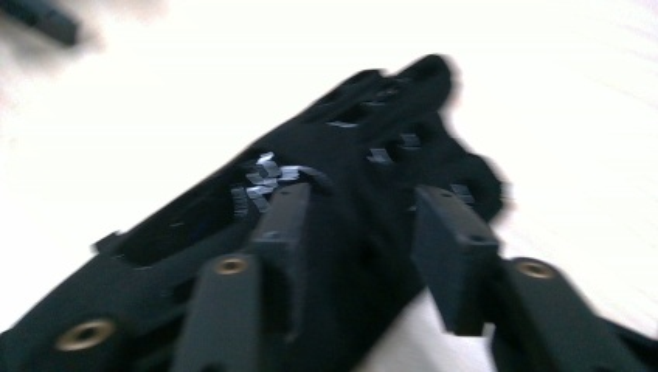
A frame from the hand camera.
1. If I drew a straight line from the point at (55,312) to the glove at pixel (365,117), how long would it be? (Unit: m) Roughly is fine. Answer "absent" if you can't see it.
0.12 metres
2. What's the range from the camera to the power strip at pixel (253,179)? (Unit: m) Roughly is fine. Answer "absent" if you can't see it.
absent
3. The point at (39,233) — depth? (Unit: m) Roughly is fine.
0.15 metres
4. How far is the point at (132,127) away from the point at (90,236)? (Unit: m) Roughly is fine.
0.06 metres
